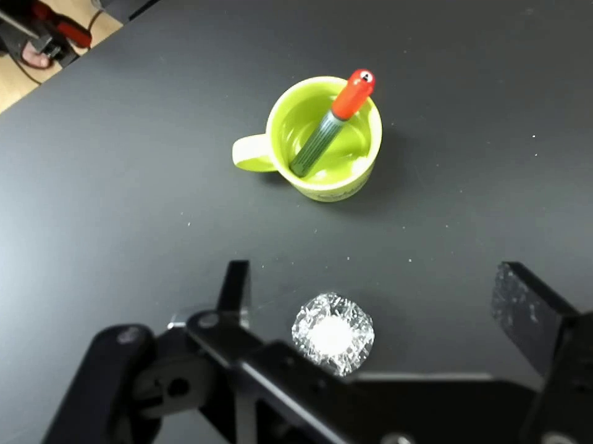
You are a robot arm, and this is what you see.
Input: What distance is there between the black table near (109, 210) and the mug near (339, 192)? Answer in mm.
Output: About 244 mm.
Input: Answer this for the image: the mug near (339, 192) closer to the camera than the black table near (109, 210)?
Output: Yes.
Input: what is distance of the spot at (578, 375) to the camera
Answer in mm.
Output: About 88 mm.
